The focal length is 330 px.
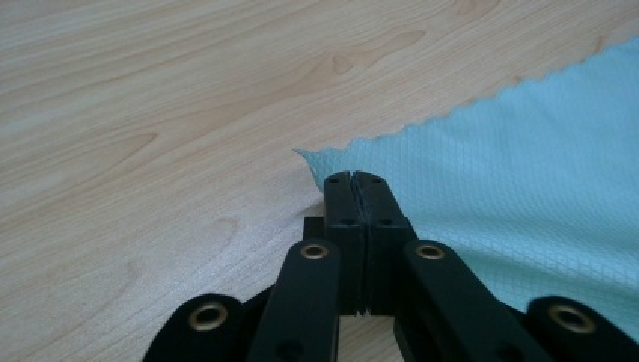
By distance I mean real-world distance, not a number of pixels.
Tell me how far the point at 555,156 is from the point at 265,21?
17.5cm

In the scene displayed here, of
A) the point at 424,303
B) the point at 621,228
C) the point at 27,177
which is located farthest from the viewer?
the point at 27,177

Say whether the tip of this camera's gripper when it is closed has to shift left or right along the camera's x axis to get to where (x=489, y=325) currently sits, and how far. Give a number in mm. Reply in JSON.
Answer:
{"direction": "right", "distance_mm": 17}

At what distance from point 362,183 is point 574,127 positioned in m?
0.134

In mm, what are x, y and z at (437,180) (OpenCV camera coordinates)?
(50, -1, 138)

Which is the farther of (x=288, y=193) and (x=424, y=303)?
(x=288, y=193)

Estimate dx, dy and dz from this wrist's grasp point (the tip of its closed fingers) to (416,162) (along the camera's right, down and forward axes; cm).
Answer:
(3.4, -1.6, 3.2)

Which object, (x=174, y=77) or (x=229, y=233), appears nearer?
(x=229, y=233)

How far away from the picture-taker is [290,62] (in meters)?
0.186

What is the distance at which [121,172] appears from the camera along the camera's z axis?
0.499 feet

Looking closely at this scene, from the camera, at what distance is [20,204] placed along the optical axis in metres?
0.145

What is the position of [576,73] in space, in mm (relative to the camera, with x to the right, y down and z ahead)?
(142, -60, 180)

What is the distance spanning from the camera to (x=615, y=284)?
0.339ft

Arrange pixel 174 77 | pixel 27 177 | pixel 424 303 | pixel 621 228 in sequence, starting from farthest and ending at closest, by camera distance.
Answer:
1. pixel 174 77
2. pixel 27 177
3. pixel 621 228
4. pixel 424 303

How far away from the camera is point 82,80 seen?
0.181m

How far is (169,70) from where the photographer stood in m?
0.185

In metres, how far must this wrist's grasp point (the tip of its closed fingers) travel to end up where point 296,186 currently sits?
0.040

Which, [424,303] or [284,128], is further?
[284,128]

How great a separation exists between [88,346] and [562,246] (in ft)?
0.559

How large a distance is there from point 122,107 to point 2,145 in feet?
0.190

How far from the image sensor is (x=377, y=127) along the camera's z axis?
163 millimetres

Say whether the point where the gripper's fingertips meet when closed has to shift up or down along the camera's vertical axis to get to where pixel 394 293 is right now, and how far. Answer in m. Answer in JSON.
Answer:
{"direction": "down", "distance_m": 0.019}

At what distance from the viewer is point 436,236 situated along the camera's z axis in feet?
0.392

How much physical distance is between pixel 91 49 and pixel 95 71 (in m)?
0.021

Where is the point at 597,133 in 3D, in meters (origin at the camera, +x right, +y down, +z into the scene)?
(0.135, -0.023, 0.158)

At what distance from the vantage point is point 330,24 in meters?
0.202

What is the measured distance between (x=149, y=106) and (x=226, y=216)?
0.080 m
